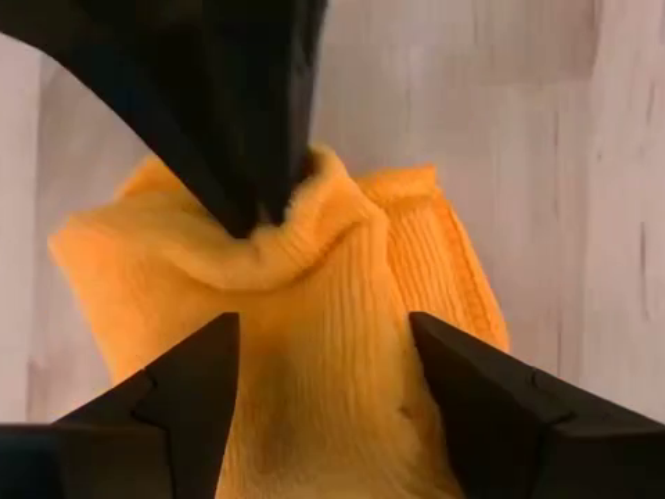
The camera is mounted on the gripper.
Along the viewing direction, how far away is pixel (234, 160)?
9.8 cm
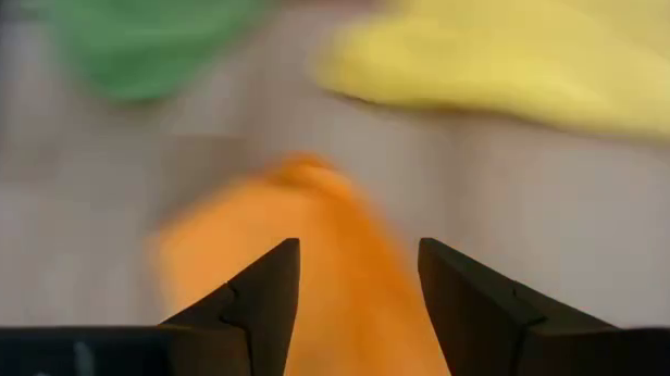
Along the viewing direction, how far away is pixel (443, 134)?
19.6 cm
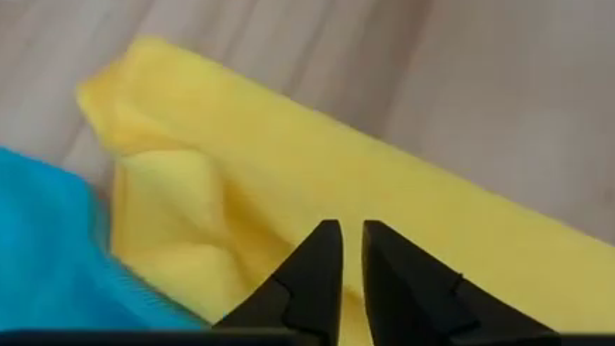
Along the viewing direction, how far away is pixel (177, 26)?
23.6 cm
